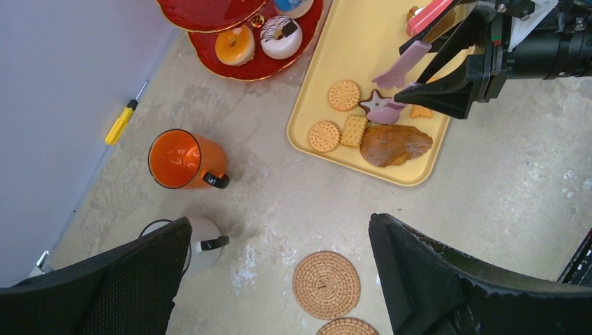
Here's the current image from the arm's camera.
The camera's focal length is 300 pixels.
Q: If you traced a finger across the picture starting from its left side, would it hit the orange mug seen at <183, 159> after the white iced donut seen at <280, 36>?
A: No.
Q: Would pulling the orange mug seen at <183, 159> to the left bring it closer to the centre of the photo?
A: No.
